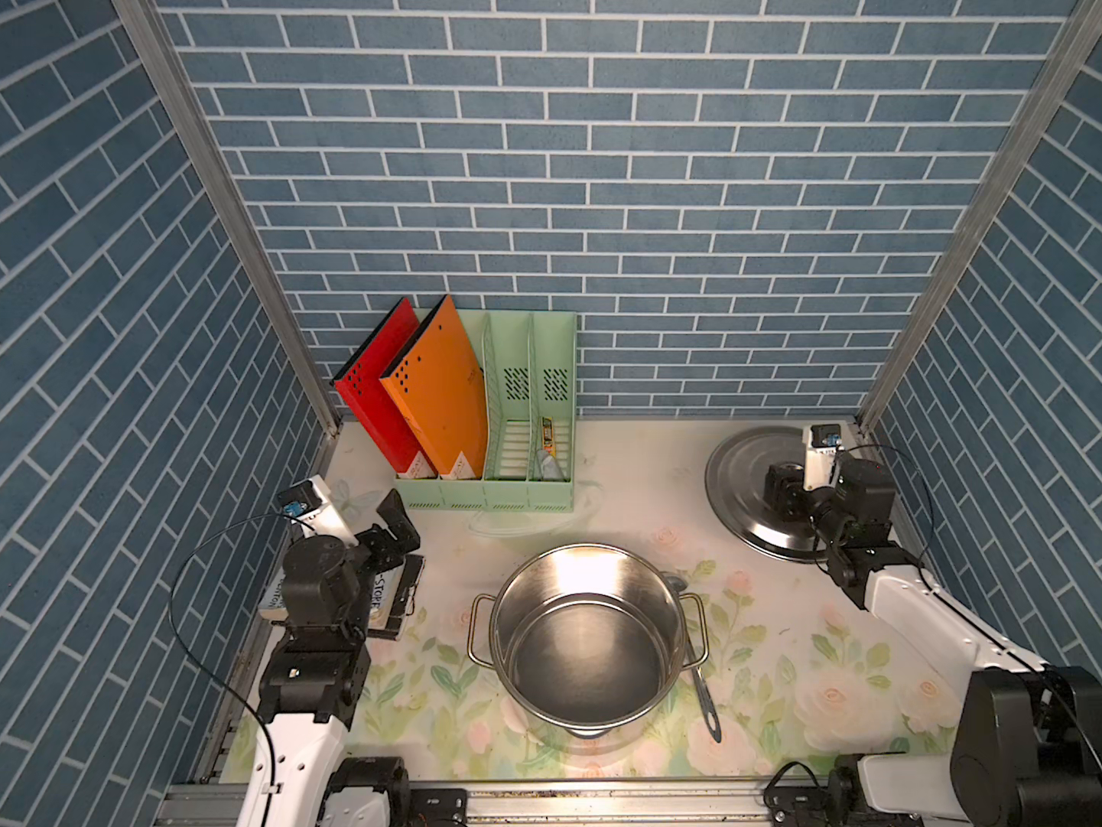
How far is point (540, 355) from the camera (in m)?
1.087
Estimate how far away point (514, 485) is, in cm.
101.1
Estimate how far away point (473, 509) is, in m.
1.063
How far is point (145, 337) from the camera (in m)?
0.734
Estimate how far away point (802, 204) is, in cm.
90.5
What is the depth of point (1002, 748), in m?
0.427
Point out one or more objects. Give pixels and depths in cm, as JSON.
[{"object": "steel ladle spoon", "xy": [710, 713], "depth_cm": 84.0}, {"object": "stainless steel pot", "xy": [587, 640], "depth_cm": 92.6}, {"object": "green file organizer rack", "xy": [519, 356], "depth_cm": 106.6}, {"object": "red folder", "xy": [360, 385], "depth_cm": 88.7}, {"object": "orange folder", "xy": [433, 385], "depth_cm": 91.7}, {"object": "small booklet in rack", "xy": [551, 469], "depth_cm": 111.9}]
